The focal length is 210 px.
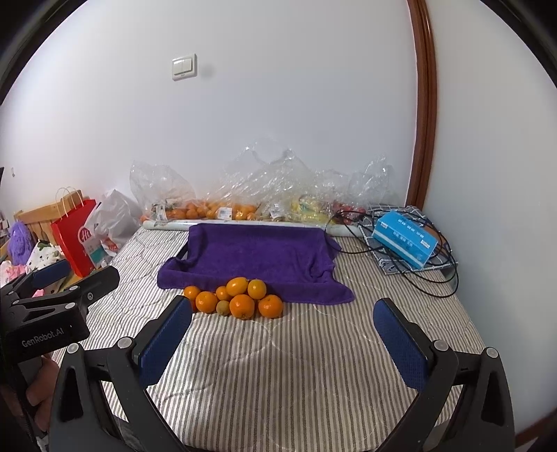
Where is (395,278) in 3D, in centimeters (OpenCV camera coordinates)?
(25.6, 9.4, 43.1)

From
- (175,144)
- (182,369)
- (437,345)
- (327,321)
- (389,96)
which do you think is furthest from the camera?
(175,144)

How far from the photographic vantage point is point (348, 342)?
0.31 meters

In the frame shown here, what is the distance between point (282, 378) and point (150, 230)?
0.61 metres

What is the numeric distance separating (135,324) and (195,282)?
154 mm

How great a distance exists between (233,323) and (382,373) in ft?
0.86

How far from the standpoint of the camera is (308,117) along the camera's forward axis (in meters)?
0.58

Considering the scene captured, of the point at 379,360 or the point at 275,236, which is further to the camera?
the point at 275,236

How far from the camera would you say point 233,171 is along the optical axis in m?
0.62

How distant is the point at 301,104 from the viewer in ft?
1.84

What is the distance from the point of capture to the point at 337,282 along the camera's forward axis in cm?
41.2

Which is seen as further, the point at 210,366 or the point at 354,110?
the point at 354,110

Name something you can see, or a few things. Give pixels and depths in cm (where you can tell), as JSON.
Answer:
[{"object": "purple towel", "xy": [258, 259], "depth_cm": 48.9}, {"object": "blue box", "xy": [404, 240], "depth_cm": 44.0}, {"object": "red paper bag", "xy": [74, 237]}]

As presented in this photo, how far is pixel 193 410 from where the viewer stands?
0.661ft

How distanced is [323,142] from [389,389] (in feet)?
2.16

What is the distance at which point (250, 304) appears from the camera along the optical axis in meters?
0.34

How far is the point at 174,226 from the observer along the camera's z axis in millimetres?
599

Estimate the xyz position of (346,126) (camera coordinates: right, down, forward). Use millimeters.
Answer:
(201, -348, 592)
